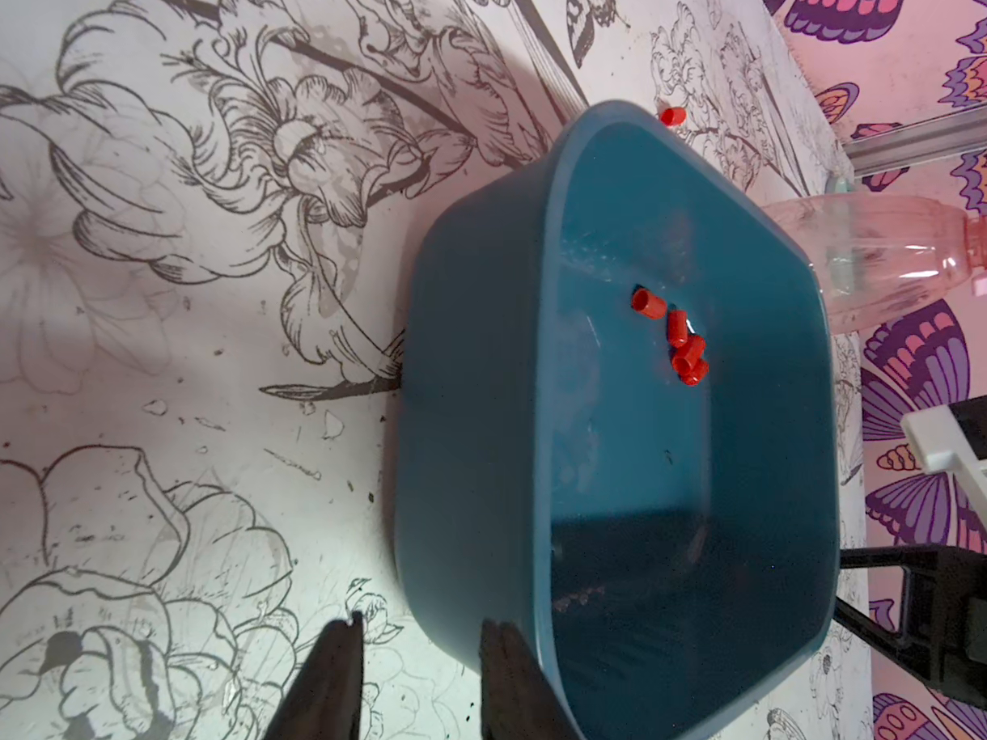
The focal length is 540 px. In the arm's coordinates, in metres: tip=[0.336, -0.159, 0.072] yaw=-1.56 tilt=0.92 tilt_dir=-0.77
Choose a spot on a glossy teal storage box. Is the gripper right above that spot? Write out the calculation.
Glossy teal storage box: at (621, 505)
Where the gripper would land: (260, 577)
Gap right in the picture ~ 0.168 m
Gap up in the picture ~ 0.001 m
Picture right, in the arm's axes = (cos(yaw), sin(yaw)) = (cos(-1.56), sin(-1.56)) = (0.011, -1.000)
Picture up, in the arm's axes = (-sin(yaw), cos(yaw)) = (1.000, 0.011)
Move = gap right * picture right + gap up * picture up = 0.168 * (0.011, -1.000) + 0.001 * (1.000, 0.011) = (0.003, -0.168) m
Target = tip + move = (0.336, -0.159) + (0.003, -0.168) = (0.339, -0.327) m
Distance to move = sqrt(0.003**2 + (-0.168)**2) = 0.168 m
Lined up (within 0.02 m)? 0.168 >= 0.02, so no
